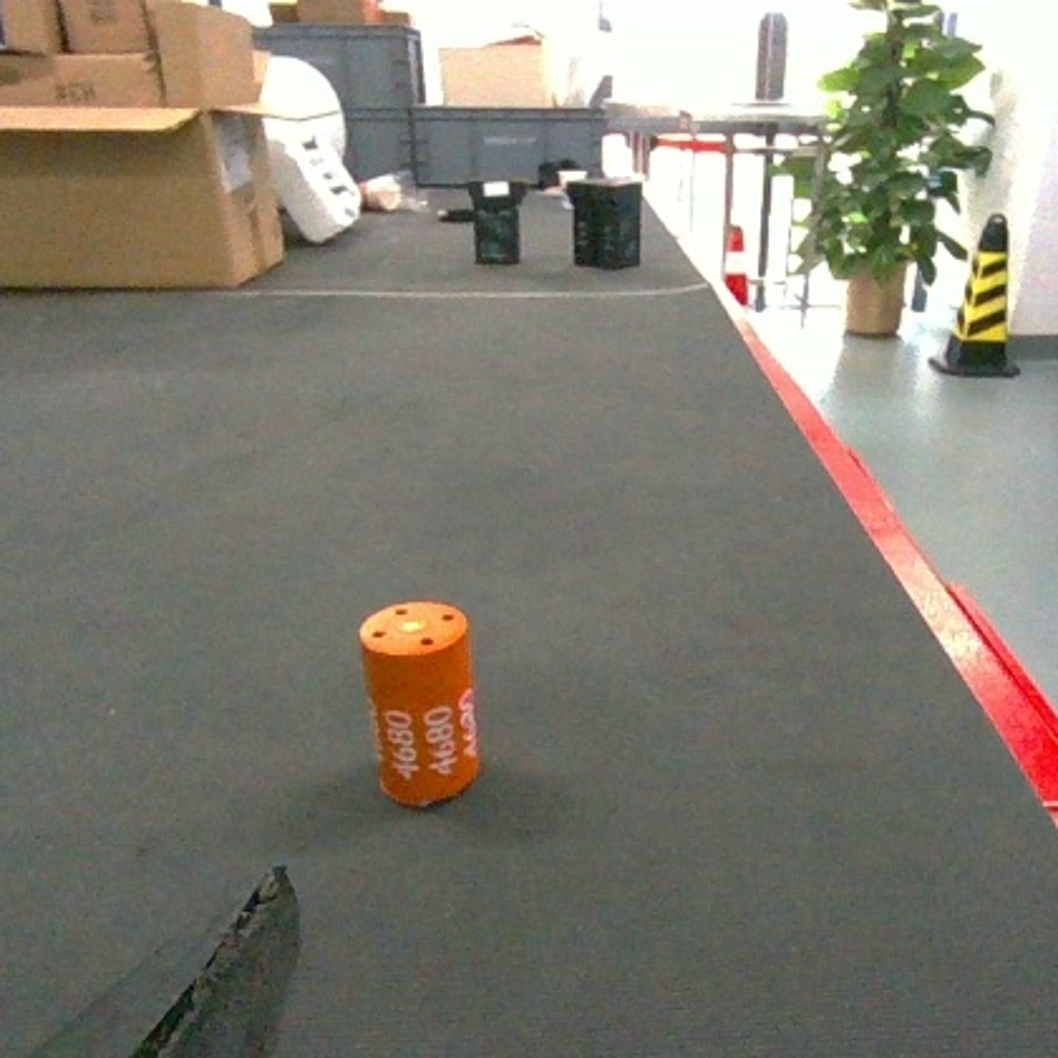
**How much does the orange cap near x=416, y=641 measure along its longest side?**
Around 8.6 cm long.

